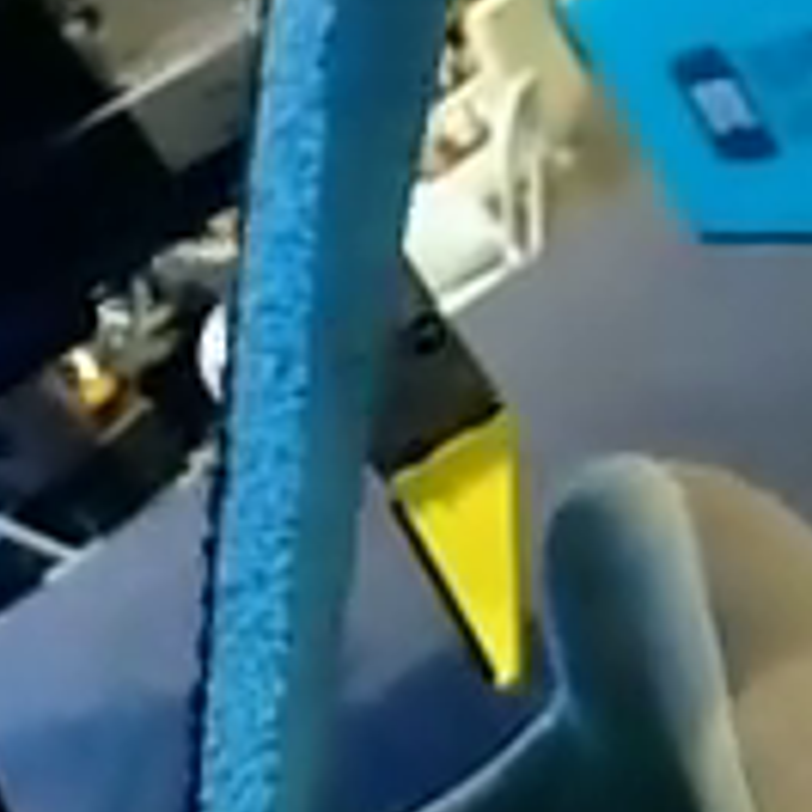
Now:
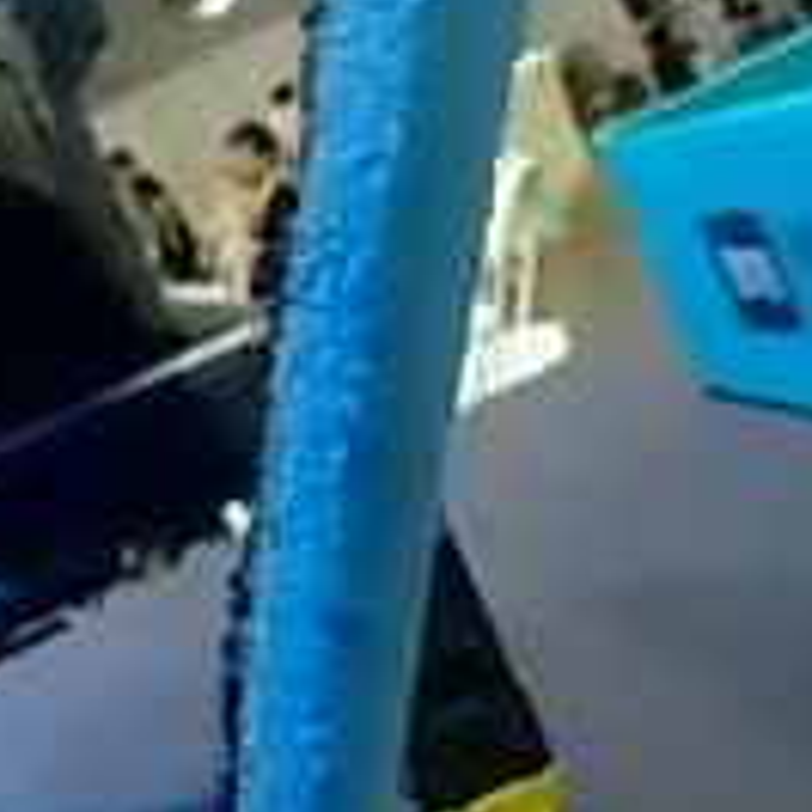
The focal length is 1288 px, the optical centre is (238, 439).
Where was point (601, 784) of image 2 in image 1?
hidden
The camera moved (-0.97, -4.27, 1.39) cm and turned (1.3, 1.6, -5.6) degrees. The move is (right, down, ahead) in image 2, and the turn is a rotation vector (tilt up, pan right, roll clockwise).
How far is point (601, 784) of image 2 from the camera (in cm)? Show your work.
Match in image 1: hidden, so can't triangulate
Estimated depth ≈ 36.3 cm
